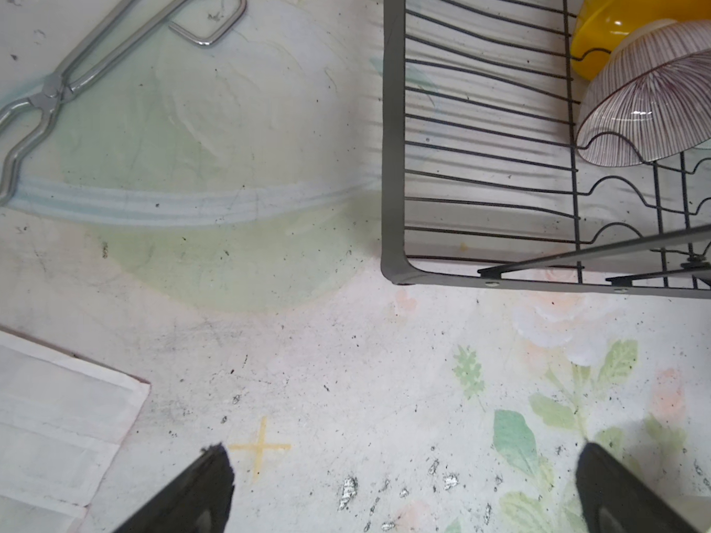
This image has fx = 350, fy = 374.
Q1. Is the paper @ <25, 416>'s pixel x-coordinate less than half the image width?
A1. yes

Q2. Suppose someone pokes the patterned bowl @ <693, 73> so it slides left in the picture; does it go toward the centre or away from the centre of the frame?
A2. toward the centre

